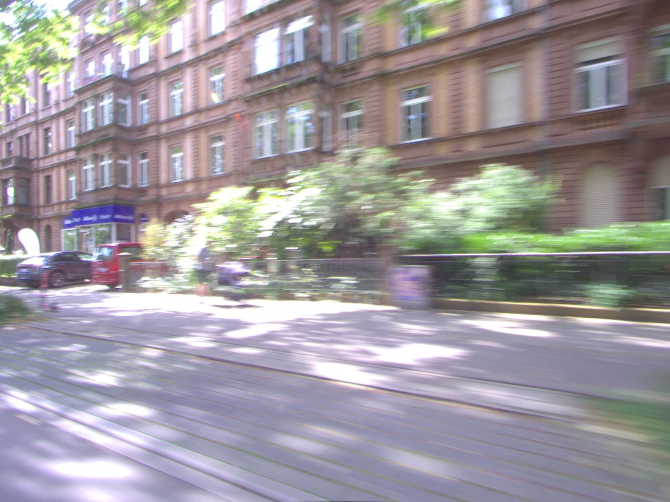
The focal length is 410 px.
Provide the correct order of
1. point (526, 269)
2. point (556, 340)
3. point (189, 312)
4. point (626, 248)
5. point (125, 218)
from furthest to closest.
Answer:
1. point (125, 218)
2. point (189, 312)
3. point (526, 269)
4. point (626, 248)
5. point (556, 340)

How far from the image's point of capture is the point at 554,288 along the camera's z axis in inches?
341

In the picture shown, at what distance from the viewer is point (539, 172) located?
1404 cm

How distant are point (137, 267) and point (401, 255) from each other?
1272cm

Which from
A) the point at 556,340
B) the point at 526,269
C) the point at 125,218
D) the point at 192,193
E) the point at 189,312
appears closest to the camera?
the point at 556,340

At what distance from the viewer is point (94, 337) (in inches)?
297

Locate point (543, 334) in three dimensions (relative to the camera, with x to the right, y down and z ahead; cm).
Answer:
(349, 135, 680)

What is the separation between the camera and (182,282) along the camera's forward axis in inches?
589

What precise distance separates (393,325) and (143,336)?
4593 millimetres

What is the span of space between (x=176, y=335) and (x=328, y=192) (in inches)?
268

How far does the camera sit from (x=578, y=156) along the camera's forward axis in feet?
43.4

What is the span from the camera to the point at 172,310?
11036 mm

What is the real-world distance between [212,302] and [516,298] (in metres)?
8.36

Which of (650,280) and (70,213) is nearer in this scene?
(650,280)

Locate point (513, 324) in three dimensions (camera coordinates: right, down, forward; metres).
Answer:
(3.41, 1.35, 7.76)

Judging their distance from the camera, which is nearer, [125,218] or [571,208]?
[571,208]

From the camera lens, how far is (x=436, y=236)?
11889 millimetres

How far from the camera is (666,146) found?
1197 centimetres

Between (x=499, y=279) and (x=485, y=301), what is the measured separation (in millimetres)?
575

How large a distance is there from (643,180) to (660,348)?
8.51 m

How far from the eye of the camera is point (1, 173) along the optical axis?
34687 mm

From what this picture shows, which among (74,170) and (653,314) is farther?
(74,170)

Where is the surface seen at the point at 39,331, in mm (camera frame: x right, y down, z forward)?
(-6021, 1575, 8473)
